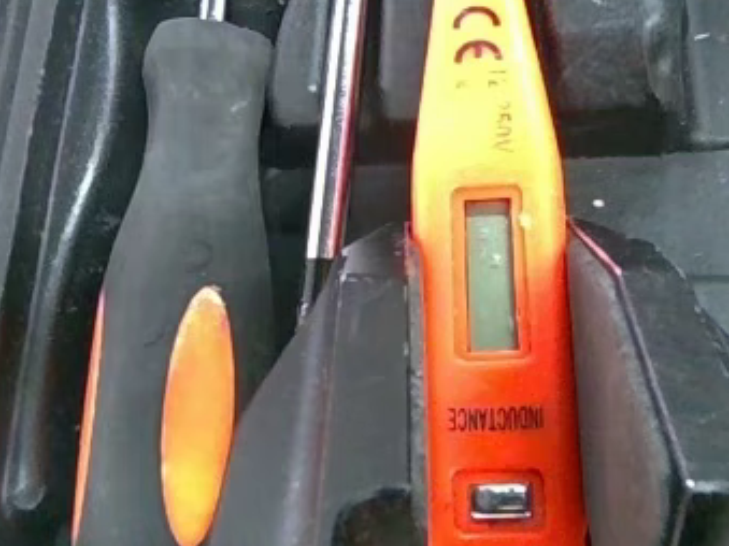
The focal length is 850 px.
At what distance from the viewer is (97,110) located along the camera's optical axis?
0.121m

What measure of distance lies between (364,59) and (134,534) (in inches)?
2.67

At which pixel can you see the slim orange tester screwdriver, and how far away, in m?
(489, 248), 0.091 m

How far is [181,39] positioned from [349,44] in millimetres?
24

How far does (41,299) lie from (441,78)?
6.0cm

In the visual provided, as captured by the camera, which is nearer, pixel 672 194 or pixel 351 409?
pixel 351 409

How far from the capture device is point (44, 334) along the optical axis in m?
0.114

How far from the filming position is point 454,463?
0.284 feet

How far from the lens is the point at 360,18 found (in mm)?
118

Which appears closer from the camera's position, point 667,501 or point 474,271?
point 667,501

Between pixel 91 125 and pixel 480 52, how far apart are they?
0.057 meters

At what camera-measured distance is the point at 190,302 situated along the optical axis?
0.346ft

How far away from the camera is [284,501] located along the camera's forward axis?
0.204ft

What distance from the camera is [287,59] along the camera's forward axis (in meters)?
0.120

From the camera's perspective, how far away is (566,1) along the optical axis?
101 mm

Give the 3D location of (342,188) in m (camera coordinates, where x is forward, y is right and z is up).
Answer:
(0.114, -0.003, 0.011)

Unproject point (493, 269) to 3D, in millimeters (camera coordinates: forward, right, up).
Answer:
(91, 14, 0)
